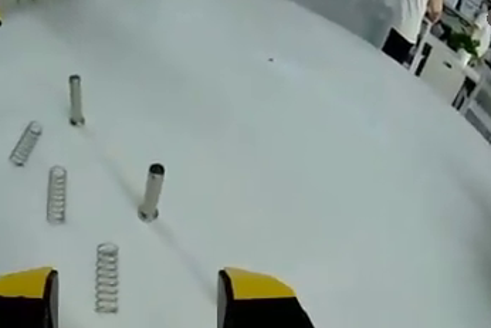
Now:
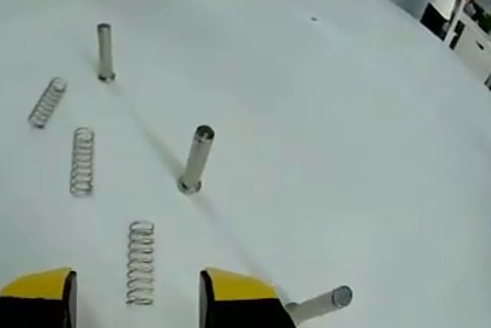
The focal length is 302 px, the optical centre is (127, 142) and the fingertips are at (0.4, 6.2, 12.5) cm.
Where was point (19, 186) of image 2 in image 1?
[2, 216]
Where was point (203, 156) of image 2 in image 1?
[157, 189]
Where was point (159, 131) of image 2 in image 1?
[123, 168]
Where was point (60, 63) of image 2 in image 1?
[36, 107]
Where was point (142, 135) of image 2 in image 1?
[108, 172]
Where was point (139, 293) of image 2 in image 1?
[106, 302]
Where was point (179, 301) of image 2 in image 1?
[140, 311]
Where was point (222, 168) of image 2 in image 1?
[177, 199]
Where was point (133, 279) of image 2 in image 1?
[101, 291]
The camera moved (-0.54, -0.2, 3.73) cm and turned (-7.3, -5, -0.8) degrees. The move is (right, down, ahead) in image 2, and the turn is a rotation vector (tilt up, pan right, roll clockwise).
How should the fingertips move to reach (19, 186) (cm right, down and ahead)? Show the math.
Same point in image 1: (2, 216)
Lens distortion: too large to triangulate
Estimated depth ≈ 20.6 cm
Right of the camera ≈ -7.8 cm
Down from the camera ≈ 3.2 cm
Offset = (right, down, depth) − fingertips = (-7.8, 3.2, 20.6) − (0.4, 6.2, 12.5) = (-8.2, -3.0, 8.1) cm
If I closed now, would that point be between the fingertips? no
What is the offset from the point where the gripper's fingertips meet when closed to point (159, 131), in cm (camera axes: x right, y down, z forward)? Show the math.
Same point in image 1: (123, 168)
Lens distortion: small
With the camera's turn undone = (123, 168) rotated by (7.3, 5, 0.8) degrees = (149, 130)
Disparity in x = 149 − 159 = -10 px
Pixels from centre = 149 − 127 = 22 px
Depth = (focal length × move right − pixels from centre × move ahead) ÷ disparity = (302 × (-0.54) − 22 × 3.73) ÷ (-10) = (-163.08 − 82.06) ÷ (-10) = -245.14 ÷ (-10) = 24.5 cm
Right of the camera = (x − centre x) × depth ÷ focal length = (159 − 127) × 24.5 ÷ 302 = 2.6 cm
Down from the camera = (y − centre y) × depth ÷ focal length = (131 − 142) × 24.5 ÷ 302 = -0.9 cm
Offset = (right, down, depth) − fingertips = (2.6, -0.9, 24.5) − (0.4, 6.2, 12.5) = (2.2, -7.1, 12.0) cm
If I closed now, would that point be between the fingertips? no
